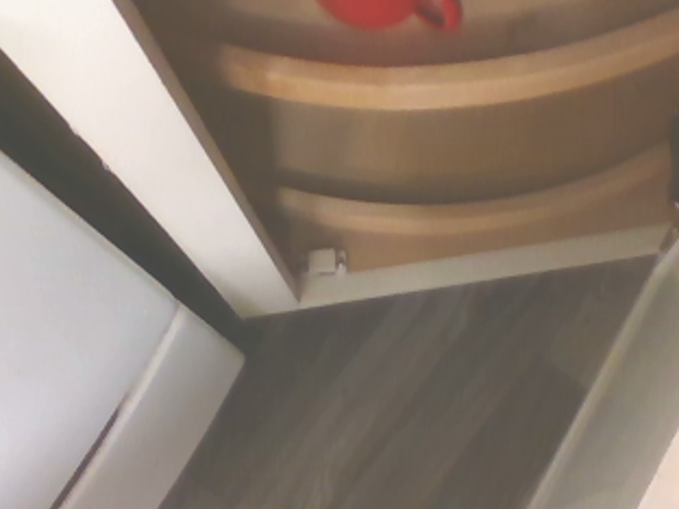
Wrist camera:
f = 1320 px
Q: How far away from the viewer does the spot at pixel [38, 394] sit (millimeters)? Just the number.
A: 734
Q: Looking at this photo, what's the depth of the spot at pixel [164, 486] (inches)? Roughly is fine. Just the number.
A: 41
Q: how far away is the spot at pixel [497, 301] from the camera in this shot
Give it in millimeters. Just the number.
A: 1148
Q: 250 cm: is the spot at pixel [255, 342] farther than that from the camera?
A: Nope.
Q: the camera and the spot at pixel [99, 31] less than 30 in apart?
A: Yep.
